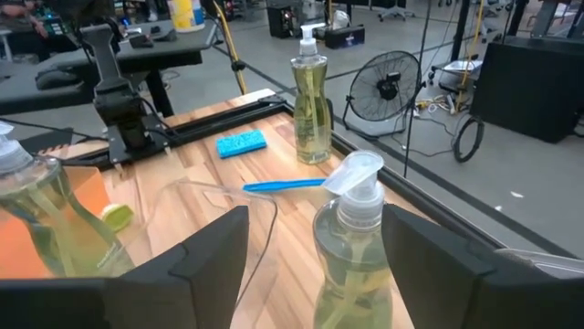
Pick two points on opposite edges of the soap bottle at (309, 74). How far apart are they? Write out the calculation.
Real size ≈ 24.9 cm
Edges: (306, 24), (315, 163)
Apparent size = √((315 − 306)² + (163 − 24)²) = 139 px
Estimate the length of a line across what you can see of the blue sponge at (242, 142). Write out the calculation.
Real size ≈ 10.1 cm
Edges: (217, 149), (262, 137)
Apparent size = √((262 − 217)² + (149 − 137)²) = 47 px
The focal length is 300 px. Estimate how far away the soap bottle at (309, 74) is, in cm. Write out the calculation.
Depth = focal length × real size / apparent size = 300 × 24.9 / 139 = 53.7 cm
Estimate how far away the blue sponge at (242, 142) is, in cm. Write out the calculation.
Depth = focal length × real size / apparent size = 300 × 10.1 / 47 = 64.5 cm
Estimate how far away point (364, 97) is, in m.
2.140
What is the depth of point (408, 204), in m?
0.476
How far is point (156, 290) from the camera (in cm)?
4.4
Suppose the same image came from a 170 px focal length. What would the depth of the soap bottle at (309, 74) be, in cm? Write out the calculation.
Depth = focal length × real size / apparent size = 170 × 24.9 / 139 = 30.5 cm
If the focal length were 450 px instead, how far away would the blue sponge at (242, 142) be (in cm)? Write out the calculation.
Depth = focal length × real size / apparent size = 450 × 10.1 / 47 = 96.7 cm
